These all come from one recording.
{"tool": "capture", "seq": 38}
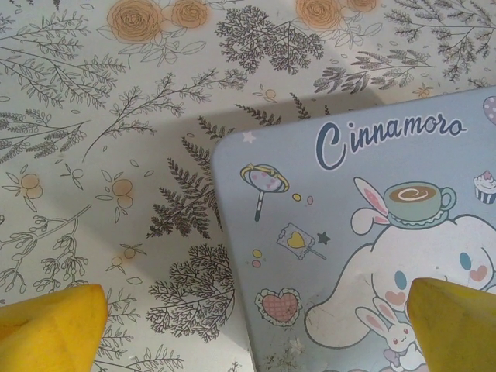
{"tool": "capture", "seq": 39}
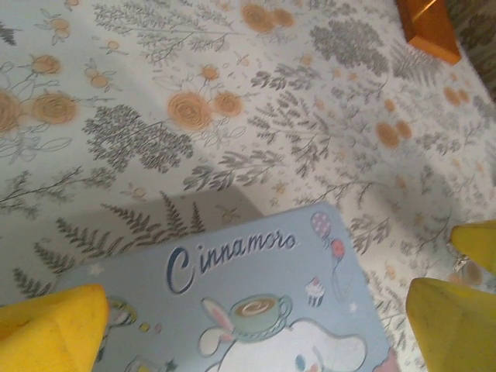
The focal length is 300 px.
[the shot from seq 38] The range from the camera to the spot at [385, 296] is 133 mm.
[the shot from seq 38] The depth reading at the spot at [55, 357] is 73 mm.
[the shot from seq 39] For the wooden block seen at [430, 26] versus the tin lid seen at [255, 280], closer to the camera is the tin lid.
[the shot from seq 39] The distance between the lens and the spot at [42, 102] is 226 mm.
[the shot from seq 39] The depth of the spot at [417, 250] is 342 mm.
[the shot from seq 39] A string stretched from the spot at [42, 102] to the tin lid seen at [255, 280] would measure 206 mm.
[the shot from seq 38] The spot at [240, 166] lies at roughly 135 mm from the camera.
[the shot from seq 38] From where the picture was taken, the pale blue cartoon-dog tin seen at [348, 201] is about 139 mm away.
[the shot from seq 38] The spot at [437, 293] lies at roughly 80 mm from the camera.
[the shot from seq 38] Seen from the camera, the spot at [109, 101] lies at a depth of 211 mm.
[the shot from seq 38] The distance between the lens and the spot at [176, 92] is 219 mm.
